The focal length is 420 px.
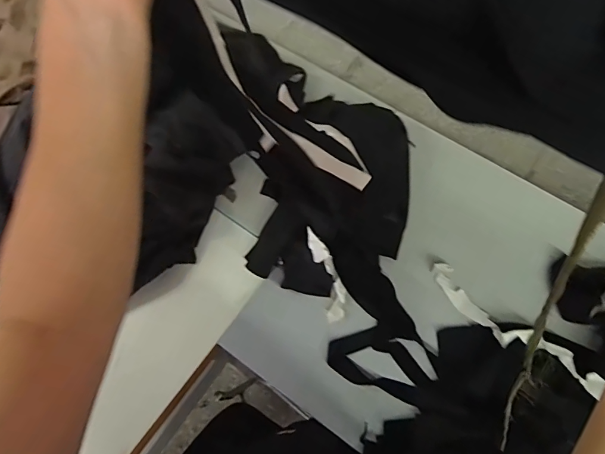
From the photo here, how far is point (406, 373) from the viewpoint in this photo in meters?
0.70

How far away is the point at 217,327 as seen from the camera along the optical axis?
0.79 m

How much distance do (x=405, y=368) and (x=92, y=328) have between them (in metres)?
0.53

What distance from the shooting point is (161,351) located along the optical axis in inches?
30.73

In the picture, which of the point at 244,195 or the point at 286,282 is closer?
the point at 286,282

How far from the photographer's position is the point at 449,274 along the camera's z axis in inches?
29.19

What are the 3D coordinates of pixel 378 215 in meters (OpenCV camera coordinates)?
(0.141, -0.020, 0.767)

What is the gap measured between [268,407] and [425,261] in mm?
847

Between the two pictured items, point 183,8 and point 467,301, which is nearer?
point 183,8

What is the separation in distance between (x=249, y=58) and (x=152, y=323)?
1.625ft

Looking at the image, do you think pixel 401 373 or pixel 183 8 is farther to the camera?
pixel 401 373

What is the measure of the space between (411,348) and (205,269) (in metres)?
0.41

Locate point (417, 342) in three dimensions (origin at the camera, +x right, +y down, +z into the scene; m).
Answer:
(0.200, 0.202, 0.714)

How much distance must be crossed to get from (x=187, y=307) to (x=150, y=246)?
0.13 meters

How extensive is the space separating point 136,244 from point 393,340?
20.61 inches

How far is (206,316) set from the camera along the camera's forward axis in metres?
0.79

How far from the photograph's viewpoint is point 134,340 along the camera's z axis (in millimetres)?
784

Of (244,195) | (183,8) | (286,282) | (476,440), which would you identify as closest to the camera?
(183,8)

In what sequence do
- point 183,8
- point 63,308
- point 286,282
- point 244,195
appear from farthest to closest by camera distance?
point 244,195 > point 286,282 > point 183,8 > point 63,308

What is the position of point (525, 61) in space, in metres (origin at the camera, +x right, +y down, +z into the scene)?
(0.080, -0.060, 0.144)

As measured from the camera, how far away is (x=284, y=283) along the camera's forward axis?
0.77 m

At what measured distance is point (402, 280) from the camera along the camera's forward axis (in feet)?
2.48

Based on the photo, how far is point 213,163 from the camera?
0.84 metres
